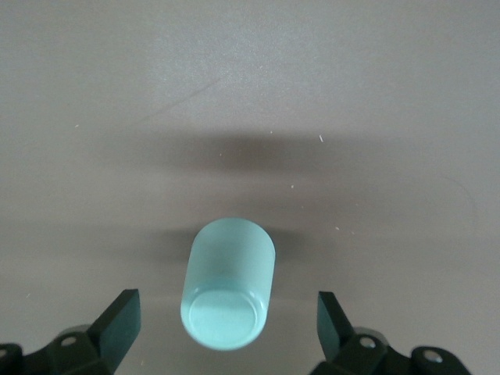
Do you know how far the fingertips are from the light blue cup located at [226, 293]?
0.021 metres
